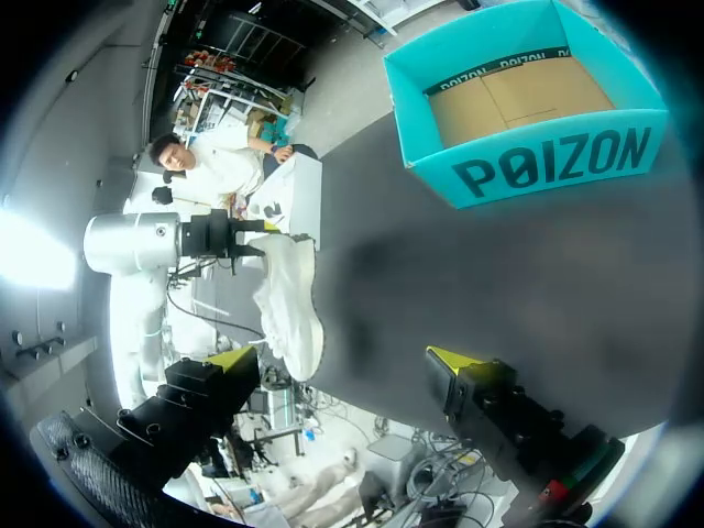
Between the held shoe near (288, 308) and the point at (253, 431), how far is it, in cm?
368.7 cm.
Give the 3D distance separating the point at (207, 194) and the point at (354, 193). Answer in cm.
130.8 cm.
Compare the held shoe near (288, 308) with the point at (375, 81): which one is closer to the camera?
The held shoe near (288, 308).
